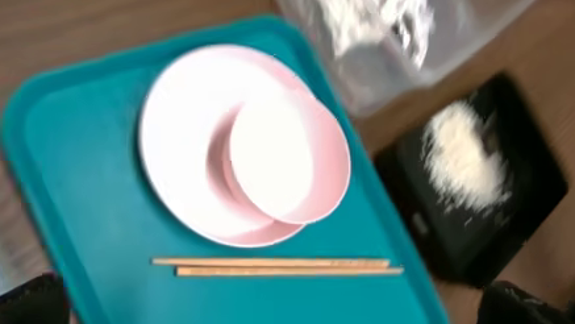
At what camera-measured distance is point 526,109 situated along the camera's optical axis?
59.2 cm

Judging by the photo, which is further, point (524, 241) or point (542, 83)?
point (542, 83)

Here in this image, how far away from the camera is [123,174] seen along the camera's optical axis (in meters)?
0.344

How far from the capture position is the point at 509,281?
0.545 meters

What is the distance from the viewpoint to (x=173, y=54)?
0.386m

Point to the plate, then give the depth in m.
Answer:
(175, 165), 0.358 m

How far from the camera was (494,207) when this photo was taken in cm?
55.9

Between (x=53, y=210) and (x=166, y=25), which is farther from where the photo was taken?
(x=166, y=25)

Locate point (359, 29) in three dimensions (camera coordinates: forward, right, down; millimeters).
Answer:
(481, 81, -150)

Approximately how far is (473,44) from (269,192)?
291mm

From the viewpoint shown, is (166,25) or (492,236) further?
(492,236)

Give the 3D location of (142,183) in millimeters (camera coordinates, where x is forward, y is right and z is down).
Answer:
(350, -120, 18)

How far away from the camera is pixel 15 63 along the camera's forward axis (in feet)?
1.066

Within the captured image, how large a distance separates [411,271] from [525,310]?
0.396 meters

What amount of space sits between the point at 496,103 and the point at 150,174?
0.501 metres

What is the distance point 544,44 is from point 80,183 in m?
0.758

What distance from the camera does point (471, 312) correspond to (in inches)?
19.72

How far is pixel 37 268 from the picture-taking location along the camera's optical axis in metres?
0.301
